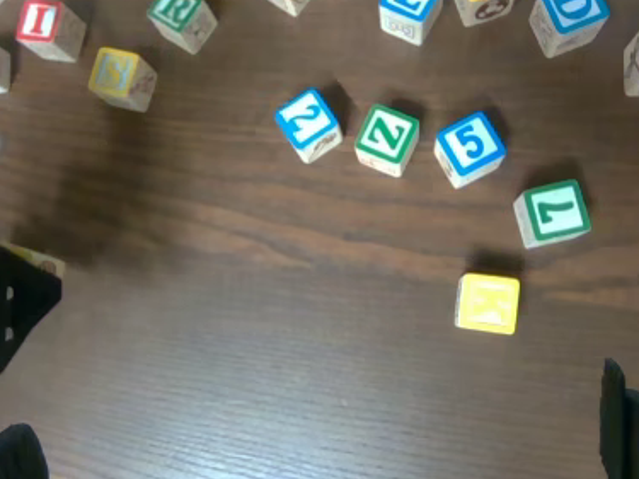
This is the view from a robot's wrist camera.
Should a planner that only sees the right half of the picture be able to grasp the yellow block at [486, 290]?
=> Yes
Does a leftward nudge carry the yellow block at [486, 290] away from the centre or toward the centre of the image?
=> Toward the centre
